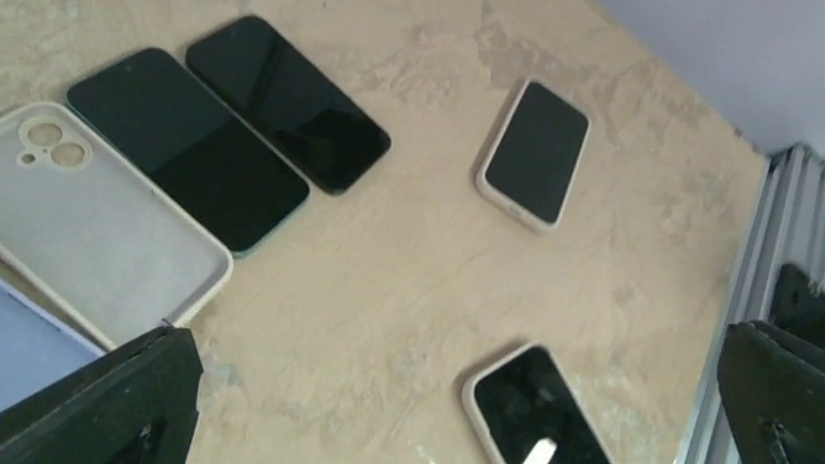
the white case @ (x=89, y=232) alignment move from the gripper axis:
left by 0.20 meters, down by 0.10 meters
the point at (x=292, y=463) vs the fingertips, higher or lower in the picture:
lower
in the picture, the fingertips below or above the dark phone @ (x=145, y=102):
below
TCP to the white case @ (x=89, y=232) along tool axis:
0.18 meters
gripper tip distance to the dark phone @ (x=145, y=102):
0.33 meters
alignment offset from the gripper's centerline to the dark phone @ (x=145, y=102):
left by 0.19 meters, down by 0.05 meters
